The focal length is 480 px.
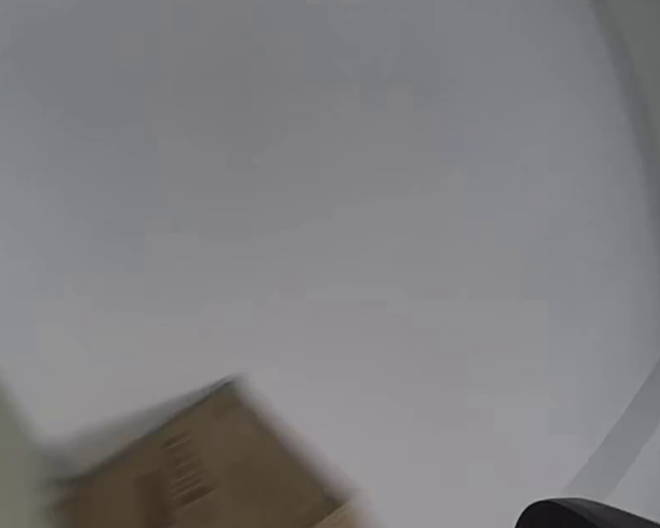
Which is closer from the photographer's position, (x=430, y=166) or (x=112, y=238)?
(x=112, y=238)

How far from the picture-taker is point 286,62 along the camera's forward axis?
3.902 feet

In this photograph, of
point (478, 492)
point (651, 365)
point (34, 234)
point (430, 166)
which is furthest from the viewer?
point (651, 365)

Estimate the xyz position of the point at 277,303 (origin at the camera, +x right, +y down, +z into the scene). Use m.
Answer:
(-0.136, 0.101, 1.227)

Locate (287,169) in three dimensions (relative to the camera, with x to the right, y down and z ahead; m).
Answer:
(-0.105, -0.244, 1.213)

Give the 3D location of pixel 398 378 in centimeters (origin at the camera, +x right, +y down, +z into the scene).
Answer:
(21.7, 34.9, 143.9)

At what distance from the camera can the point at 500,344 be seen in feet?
5.434

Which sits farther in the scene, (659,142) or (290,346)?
(659,142)

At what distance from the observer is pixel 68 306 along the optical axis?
3.199 feet

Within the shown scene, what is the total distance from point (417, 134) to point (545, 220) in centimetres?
68.1

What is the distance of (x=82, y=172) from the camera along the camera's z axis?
3.187 ft

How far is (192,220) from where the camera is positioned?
1105mm

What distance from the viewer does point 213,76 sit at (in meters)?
1.102

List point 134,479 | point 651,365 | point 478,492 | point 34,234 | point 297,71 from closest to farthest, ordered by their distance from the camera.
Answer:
1. point 134,479
2. point 34,234
3. point 297,71
4. point 478,492
5. point 651,365

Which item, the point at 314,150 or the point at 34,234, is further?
the point at 314,150

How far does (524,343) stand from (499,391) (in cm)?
20.3

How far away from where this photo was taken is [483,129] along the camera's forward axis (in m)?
1.537

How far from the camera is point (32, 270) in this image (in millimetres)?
930

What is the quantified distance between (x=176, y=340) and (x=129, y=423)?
0.245 m

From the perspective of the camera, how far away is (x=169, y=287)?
1.090 m

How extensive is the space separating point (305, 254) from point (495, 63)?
999 mm

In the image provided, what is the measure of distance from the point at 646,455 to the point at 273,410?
227.1 cm

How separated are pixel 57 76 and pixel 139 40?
21.5cm
